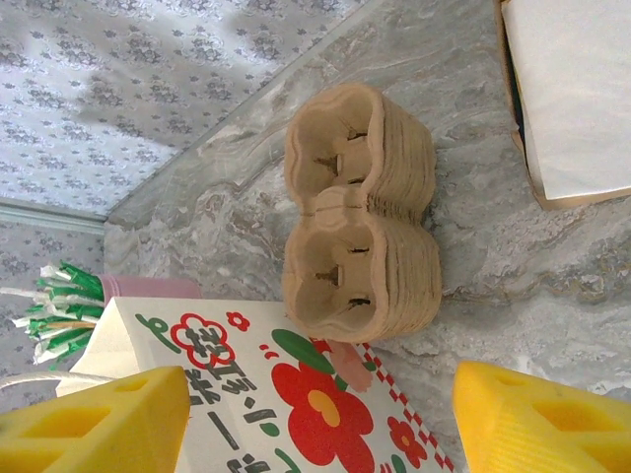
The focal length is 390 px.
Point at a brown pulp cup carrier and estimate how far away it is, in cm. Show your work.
Position in the image: (362, 271)
Endpoints: (362, 85), (362, 342)
Apparent span = 342 - 85 = 257 px
Actual span ≈ 20.5 cm
Depth = focal length * actual span / apparent span = 390 * 20.5 / 257 = 31.1 cm
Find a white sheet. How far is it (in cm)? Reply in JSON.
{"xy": [570, 44], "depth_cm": 30.7}
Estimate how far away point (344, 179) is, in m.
0.37
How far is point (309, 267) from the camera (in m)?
0.34
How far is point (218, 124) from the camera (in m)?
0.71
